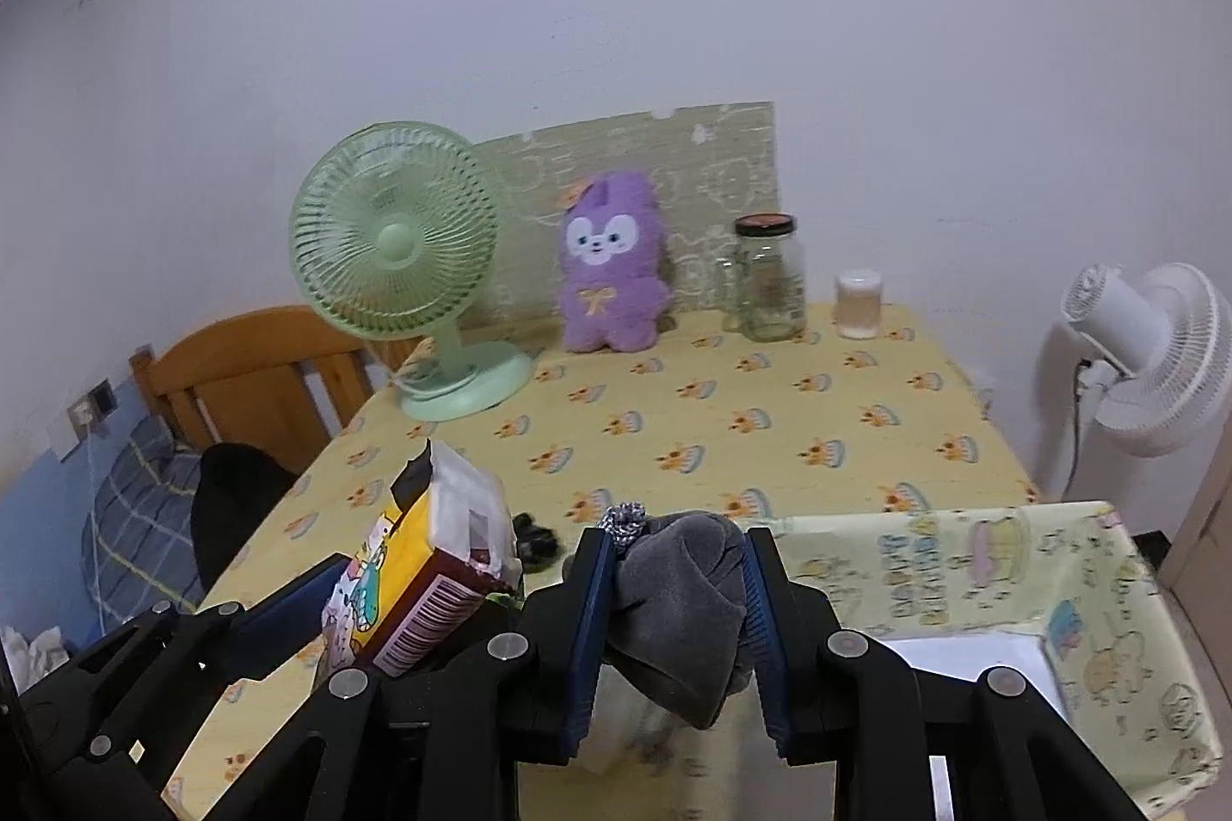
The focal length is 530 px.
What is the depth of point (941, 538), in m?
0.224
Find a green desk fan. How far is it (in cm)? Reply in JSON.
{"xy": [394, 216], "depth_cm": 41.0}
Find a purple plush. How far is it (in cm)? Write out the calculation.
Pixel: (614, 293)
Endpoints: (560, 261), (658, 261)
Size in pixels = 658 - 560 = 98 px
Real size ≈ 12.2 cm
Depth = focal length * real size / size in pixels = 530 * 12.2 / 98 = 66.0 cm
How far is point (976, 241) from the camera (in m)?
0.644
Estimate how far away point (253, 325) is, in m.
0.752
